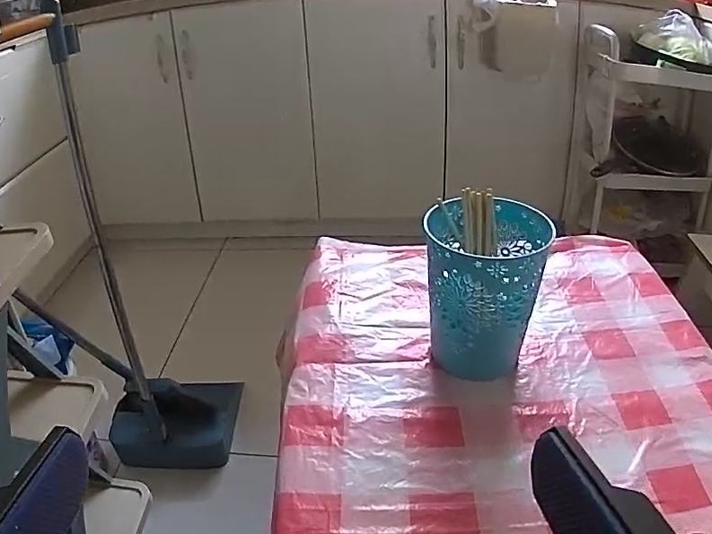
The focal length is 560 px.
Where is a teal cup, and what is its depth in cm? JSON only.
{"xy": [487, 289], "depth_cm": 49.5}
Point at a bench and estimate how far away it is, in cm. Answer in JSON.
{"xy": [489, 501], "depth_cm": 42.8}
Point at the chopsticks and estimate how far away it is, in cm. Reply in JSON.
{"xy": [477, 219], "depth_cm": 56.5}
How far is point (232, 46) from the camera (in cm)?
140.4
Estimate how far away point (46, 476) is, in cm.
9.1
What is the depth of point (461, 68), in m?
1.361
